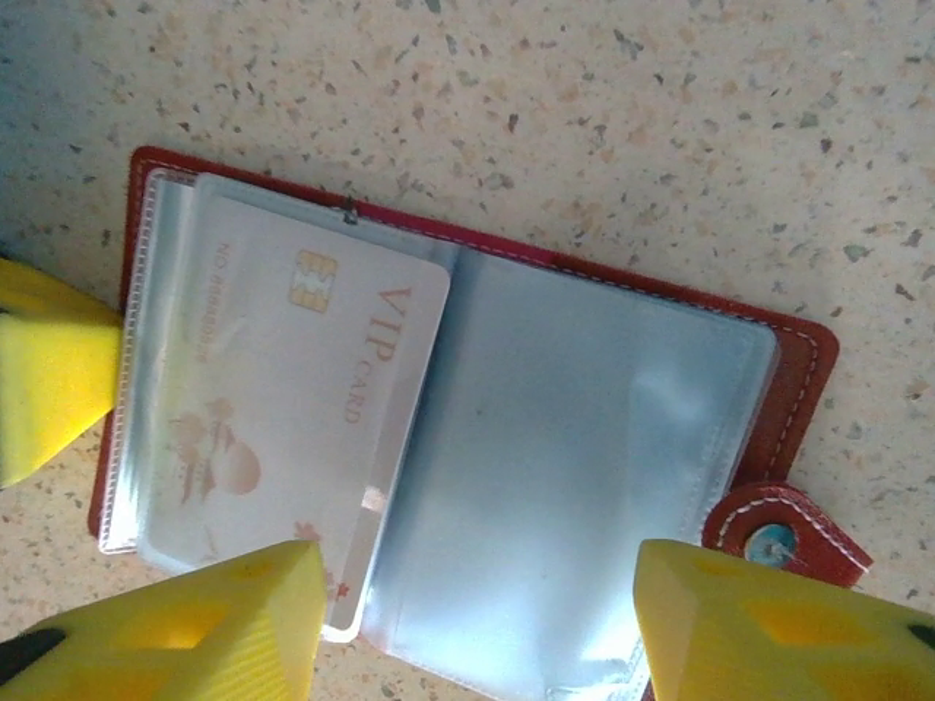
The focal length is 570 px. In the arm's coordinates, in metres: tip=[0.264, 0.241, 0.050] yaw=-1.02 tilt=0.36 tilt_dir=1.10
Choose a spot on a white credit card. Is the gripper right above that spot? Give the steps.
White credit card: pixel (303, 329)
Where the gripper would land: (500, 506)
Gap right in the image: about -0.041 m
Gap up in the image: about 0.036 m
Image right, in the arm's axes = (cos(yaw), sin(yaw)) = (cos(-1.02), sin(-1.02)) = (0.523, -0.852)
Image up, in the arm's axes = (-sin(yaw), cos(yaw)) = (0.852, 0.523)
Move = gap right * image right + gap up * image up = -0.041 * (0.523, -0.852) + 0.036 * (0.852, 0.523) = (0.009, 0.054) m
New position = tip + move = (0.264, 0.241) + (0.009, 0.054) = (0.273, 0.295) m
Distance to move = sqrt(0.009^2 + 0.054^2) = 0.055 m
Lined up (within 0.02 m)? 0.055 >= 0.02, so no
